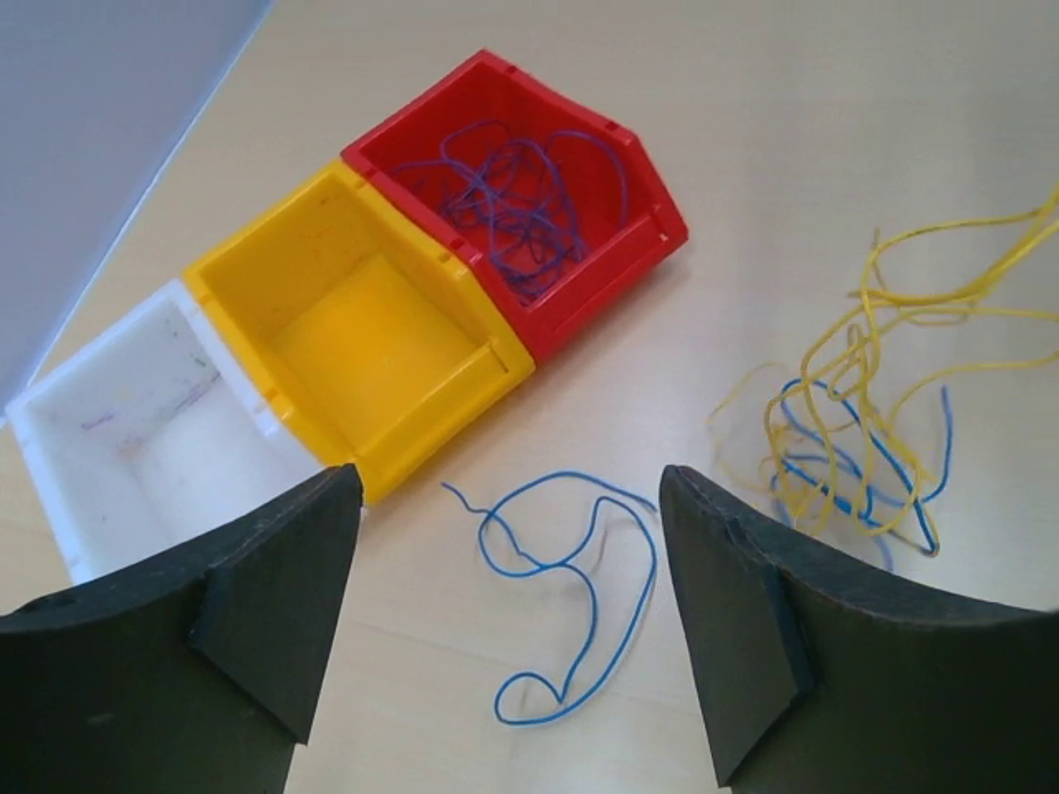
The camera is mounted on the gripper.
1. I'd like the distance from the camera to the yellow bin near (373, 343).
42.5 cm
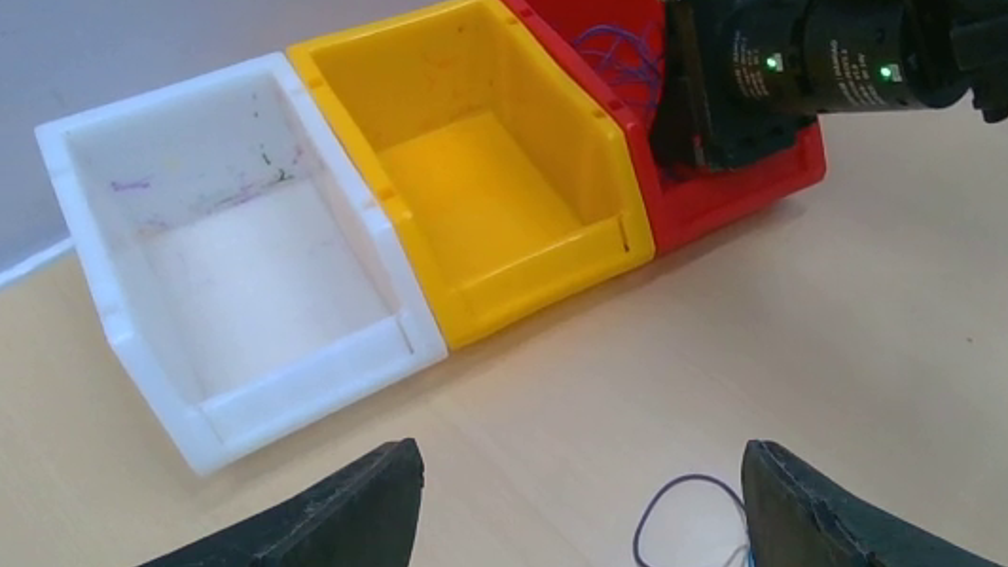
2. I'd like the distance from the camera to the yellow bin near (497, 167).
45.1 cm
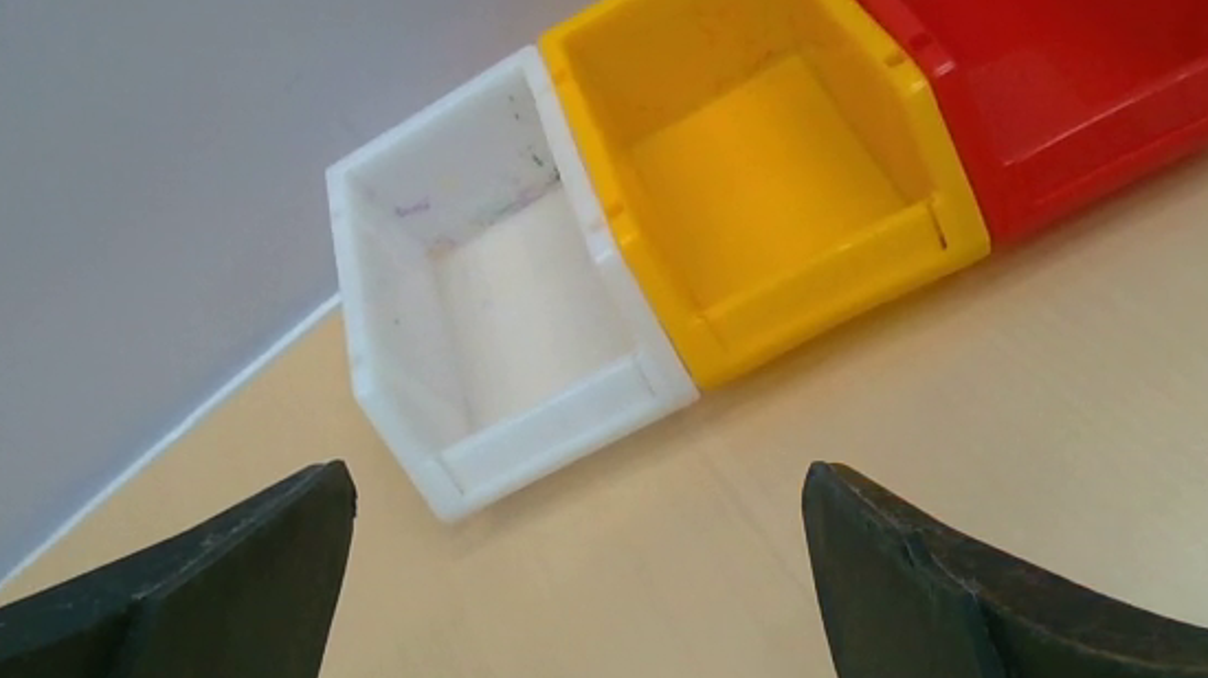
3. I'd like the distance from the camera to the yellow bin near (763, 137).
41.3 cm
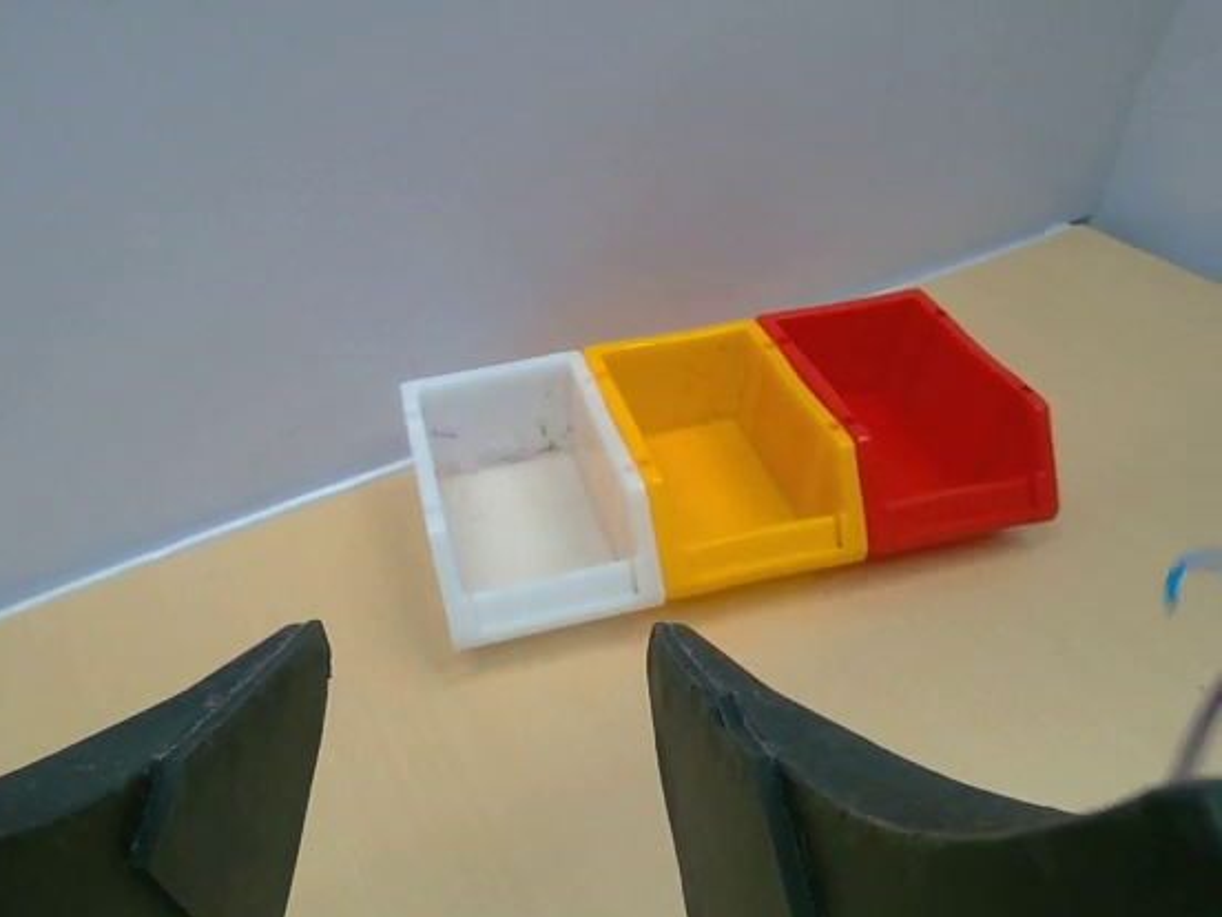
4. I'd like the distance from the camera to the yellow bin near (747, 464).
58.8 cm
